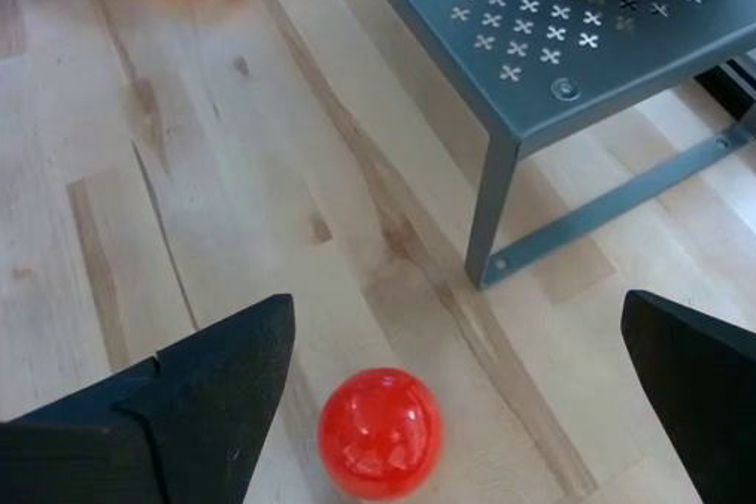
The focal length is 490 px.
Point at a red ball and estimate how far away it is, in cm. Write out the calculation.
Pixel: (379, 424)
Endpoints: (319, 434), (442, 434)
Size in the image = 442 − 319 = 123 px
Actual size ≈ 5.1 cm
Depth = focal length × actual size / size in the image = 490 × 5.1 / 123 = 20.3 cm
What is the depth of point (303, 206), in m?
0.29
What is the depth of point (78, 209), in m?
0.29
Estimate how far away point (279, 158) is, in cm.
30.5
